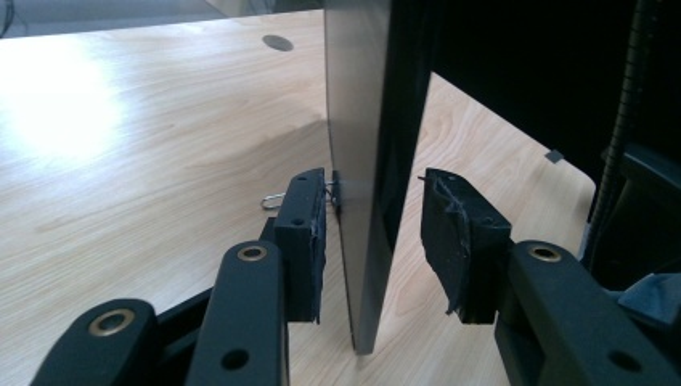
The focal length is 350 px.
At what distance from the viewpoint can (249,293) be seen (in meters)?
0.06

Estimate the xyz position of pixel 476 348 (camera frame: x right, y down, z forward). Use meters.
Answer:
(0.115, 0.131, 0.294)

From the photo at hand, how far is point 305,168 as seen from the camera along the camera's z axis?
1.227 ft

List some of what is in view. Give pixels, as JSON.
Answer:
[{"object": "board", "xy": [354, 121]}, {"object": "small metal hook", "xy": [275, 200]}]

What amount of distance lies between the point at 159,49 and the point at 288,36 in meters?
0.21

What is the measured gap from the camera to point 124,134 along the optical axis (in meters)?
0.33

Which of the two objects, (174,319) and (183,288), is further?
(183,288)

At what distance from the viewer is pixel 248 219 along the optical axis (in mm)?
306

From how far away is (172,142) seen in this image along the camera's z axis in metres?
0.34

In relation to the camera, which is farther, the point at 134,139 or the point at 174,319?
the point at 134,139

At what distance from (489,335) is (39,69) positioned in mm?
500

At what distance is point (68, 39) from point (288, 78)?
0.25 m

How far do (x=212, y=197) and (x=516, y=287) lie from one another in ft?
0.93

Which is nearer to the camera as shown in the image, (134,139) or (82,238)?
(82,238)

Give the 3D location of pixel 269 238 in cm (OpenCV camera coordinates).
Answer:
(-1.8, 1.1, 8.8)

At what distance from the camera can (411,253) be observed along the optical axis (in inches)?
13.46

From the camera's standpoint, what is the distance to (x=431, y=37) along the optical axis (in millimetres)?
70

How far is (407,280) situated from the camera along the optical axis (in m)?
0.32
